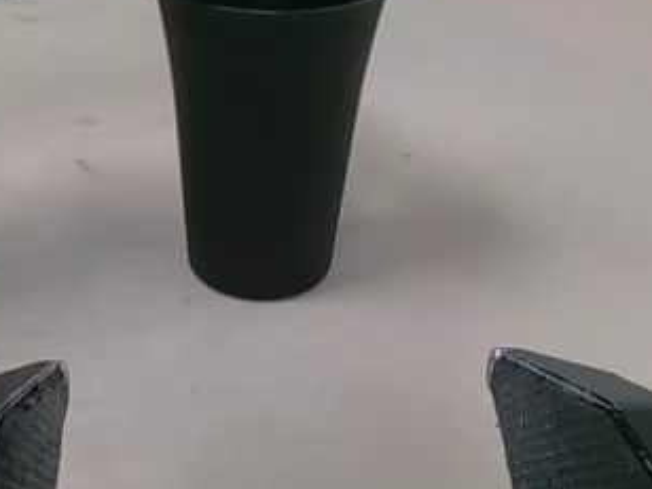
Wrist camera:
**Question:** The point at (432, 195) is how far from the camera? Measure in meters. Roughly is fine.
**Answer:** Roughly 0.39 m from the viewpoint.

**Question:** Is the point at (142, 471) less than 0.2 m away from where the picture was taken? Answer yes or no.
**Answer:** no

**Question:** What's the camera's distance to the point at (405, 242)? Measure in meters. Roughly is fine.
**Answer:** Somewhere near 0.36 m.

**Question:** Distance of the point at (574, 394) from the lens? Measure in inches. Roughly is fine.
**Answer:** Close to 3 in.

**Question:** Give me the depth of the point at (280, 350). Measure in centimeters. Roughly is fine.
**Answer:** That's 29 cm.

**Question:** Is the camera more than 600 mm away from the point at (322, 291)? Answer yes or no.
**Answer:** no

